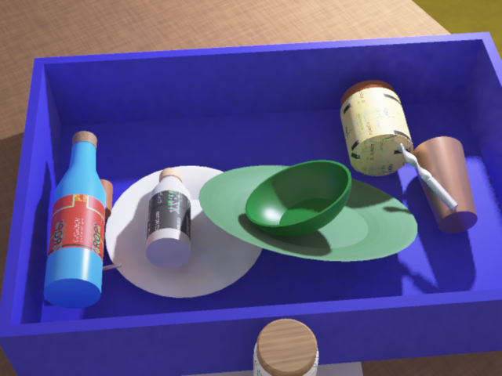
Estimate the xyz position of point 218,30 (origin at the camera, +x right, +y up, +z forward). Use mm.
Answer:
(-51, 249, 1193)

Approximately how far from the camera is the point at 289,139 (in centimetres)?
104.6

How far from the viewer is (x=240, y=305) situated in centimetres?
88.5

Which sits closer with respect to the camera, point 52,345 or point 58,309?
point 52,345

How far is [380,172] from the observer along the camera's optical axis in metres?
0.99

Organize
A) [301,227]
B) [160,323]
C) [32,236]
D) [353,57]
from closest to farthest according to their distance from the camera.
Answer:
[160,323] < [301,227] < [32,236] < [353,57]

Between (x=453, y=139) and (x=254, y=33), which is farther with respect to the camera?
(x=254, y=33)

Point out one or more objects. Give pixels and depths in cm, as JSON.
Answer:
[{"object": "bowl", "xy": [300, 198], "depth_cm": 89.5}]

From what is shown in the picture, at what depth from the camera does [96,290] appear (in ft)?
2.65

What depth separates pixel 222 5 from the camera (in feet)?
4.04

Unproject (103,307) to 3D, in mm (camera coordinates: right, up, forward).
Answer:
(-173, -140, 883)

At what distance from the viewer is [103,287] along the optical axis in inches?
35.41

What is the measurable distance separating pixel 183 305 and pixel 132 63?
32.5 centimetres

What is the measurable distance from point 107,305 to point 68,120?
0.30 meters

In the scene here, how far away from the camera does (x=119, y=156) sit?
3.369ft

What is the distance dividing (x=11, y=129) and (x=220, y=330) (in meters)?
0.49

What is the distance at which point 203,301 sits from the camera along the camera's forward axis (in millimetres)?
887

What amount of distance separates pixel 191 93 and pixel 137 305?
1.019 ft
